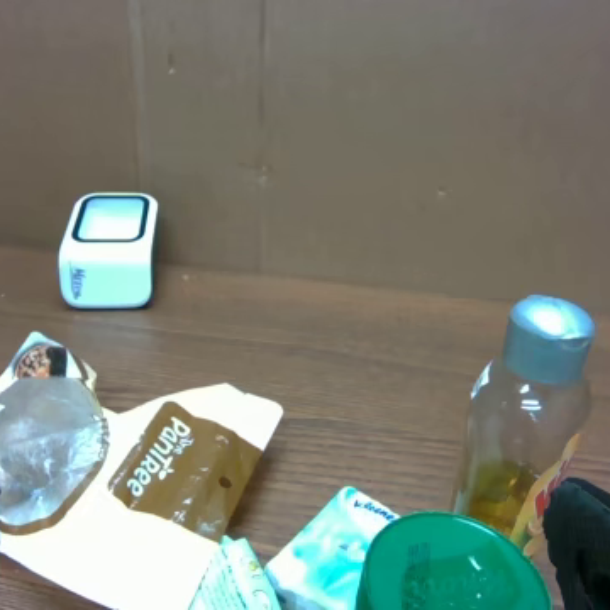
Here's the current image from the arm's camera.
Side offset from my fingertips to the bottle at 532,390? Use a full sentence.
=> To be in line with the bottle at 532,390, the fingertips should slide 9.8 cm to the right.
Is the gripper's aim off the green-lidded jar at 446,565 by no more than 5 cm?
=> no
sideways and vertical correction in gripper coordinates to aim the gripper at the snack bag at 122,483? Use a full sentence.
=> To center the snack bag at 122,483 on the tool axis, the gripper moves 8.3 cm to the left and 12.8 cm down.
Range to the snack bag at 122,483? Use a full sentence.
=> The snack bag at 122,483 sits 27.9 cm from the camera.
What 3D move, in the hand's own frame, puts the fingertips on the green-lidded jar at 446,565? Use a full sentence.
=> In the gripper's own frame, the offset from the fingertips to the green-lidded jar at 446,565 is 5.9 cm to the right, 10.1 cm down and 7.2 cm forward.
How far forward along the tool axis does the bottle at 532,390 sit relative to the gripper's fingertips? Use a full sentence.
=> Looking down the gripper's axis, the fingertips are behind the bottle at 532,390 by 11.3 cm.
